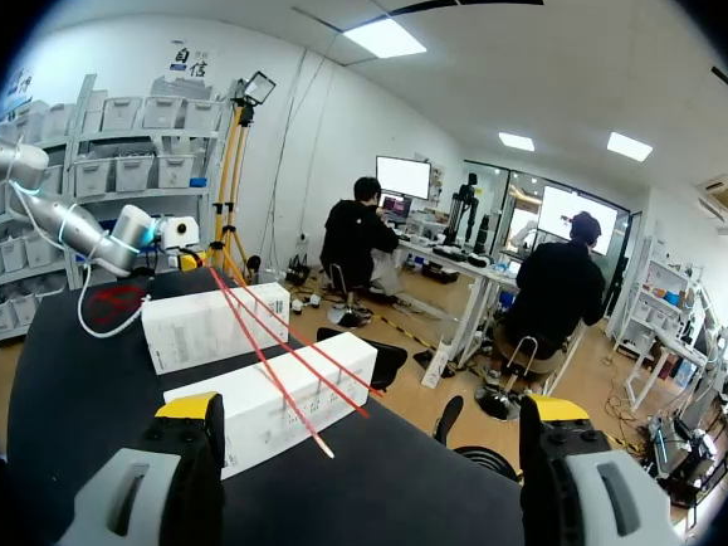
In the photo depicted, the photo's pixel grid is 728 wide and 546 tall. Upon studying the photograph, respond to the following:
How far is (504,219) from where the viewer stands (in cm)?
514.4

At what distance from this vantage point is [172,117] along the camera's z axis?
1198 mm

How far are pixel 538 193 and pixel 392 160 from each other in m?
4.119

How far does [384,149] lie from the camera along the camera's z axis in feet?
11.790

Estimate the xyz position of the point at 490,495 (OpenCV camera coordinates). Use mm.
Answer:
(169, 297, 230)

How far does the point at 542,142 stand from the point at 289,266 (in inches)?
167.57

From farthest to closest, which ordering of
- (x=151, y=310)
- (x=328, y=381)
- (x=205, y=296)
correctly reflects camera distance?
1. (x=205, y=296)
2. (x=151, y=310)
3. (x=328, y=381)

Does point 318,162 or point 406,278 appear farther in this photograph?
point 406,278

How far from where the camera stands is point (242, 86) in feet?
4.438

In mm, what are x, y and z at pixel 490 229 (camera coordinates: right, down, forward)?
(2730, -960, 5216)

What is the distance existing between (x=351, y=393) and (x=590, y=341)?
3997mm

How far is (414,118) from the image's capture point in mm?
3807

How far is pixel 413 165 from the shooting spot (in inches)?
90.55

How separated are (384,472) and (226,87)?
2798 mm

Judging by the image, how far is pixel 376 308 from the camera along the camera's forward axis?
8.472 ft

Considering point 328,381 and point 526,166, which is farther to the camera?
point 526,166

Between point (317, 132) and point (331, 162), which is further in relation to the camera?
point (331, 162)

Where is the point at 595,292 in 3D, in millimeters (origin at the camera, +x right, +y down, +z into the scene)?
(1183, 85, 971)

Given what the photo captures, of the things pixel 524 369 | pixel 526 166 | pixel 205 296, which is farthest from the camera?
pixel 526 166

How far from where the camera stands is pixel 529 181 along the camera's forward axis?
15.309 ft

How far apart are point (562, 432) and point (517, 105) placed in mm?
3634

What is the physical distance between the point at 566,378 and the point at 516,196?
4.341 meters

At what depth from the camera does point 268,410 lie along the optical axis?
237 millimetres
